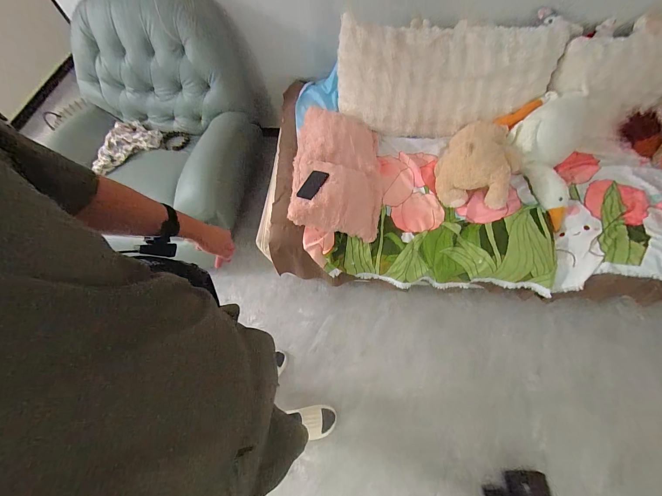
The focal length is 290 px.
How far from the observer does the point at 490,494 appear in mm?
1165

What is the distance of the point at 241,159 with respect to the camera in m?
1.78

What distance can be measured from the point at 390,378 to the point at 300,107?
1531mm

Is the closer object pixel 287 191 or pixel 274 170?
pixel 287 191

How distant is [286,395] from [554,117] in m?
1.77

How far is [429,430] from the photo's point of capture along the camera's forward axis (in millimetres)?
1254

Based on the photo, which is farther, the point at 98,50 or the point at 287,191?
the point at 98,50

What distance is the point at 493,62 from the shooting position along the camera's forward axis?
132.0cm

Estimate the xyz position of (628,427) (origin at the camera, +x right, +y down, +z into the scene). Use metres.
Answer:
(1.226, 0.742, 1.202)

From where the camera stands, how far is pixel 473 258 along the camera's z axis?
1276 millimetres

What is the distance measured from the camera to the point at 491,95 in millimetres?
1379

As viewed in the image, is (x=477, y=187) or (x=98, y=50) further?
(x=98, y=50)

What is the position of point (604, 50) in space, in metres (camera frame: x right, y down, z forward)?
(1.183, -0.853, 1.260)

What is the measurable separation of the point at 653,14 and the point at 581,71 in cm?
39.5

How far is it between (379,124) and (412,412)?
143.0 centimetres

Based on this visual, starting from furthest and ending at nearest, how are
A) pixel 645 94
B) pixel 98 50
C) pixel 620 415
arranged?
pixel 98 50 → pixel 645 94 → pixel 620 415

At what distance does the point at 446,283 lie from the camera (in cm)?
135.3

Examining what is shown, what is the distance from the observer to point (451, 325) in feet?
4.93

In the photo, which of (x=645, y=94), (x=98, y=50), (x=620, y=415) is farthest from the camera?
(x=98, y=50)

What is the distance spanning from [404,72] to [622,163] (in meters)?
1.14

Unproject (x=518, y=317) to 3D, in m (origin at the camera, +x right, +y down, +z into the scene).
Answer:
(0.937, 0.347, 1.455)

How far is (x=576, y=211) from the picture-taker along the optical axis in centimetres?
133.6

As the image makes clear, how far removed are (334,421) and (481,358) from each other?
755 mm
